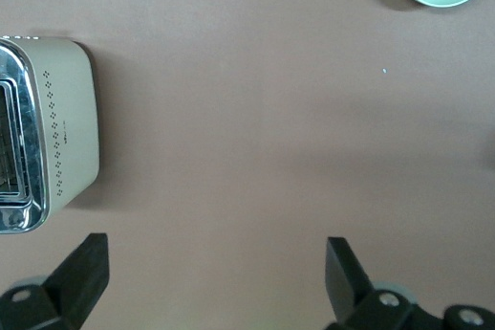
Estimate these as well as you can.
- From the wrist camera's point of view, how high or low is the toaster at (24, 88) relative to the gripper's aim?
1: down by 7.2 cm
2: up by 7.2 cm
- 2
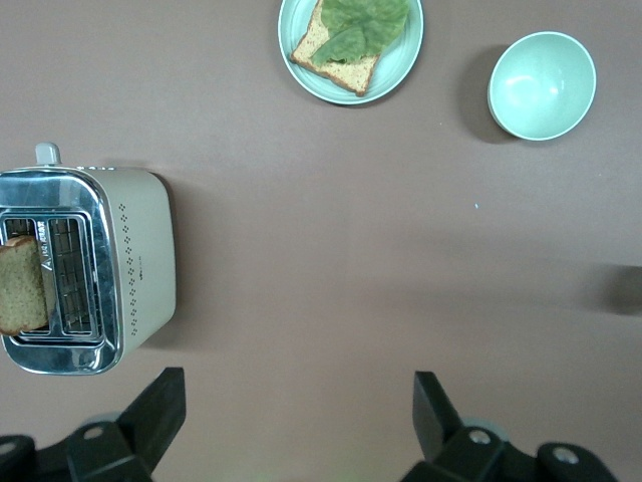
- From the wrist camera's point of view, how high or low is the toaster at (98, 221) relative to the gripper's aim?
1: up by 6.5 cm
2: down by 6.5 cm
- 1
